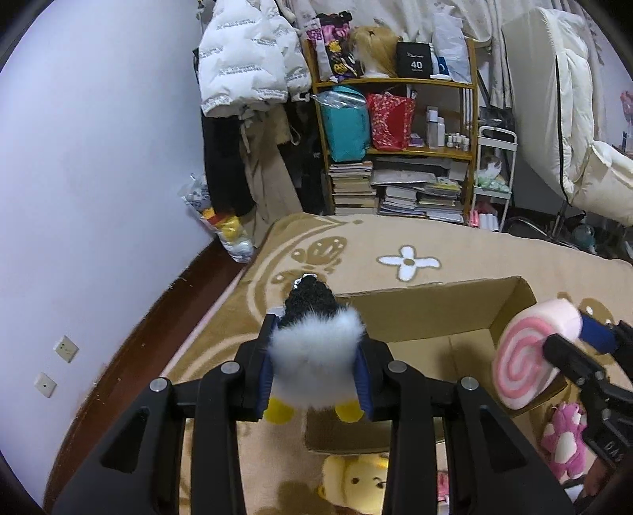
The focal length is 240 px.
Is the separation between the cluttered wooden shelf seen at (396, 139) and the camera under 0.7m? No
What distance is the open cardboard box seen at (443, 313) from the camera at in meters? 0.247m
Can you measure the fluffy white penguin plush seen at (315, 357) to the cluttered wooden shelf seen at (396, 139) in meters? 1.046m
